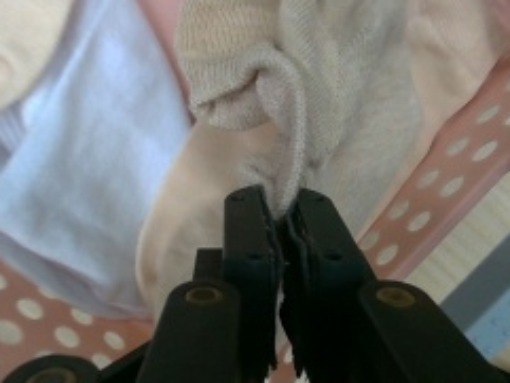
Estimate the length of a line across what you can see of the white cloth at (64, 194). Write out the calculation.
Physical size: about 8.4 cm
Edge pixels: (0, 256), (176, 88)
Size in the image = sqrt((176 - 0)^2 + (256 - 88)^2) = 243 px
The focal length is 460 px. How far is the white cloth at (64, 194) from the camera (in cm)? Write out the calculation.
Distance = focal length * physical size / size in the image = 460 * 8.4 / 243 = 15.9 cm
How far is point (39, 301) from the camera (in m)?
0.153
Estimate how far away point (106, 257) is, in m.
0.161
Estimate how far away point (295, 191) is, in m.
0.110
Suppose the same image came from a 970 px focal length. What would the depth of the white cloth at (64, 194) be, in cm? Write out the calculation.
Distance = focal length * physical size / size in the image = 970 * 8.4 / 243 = 33.5 cm
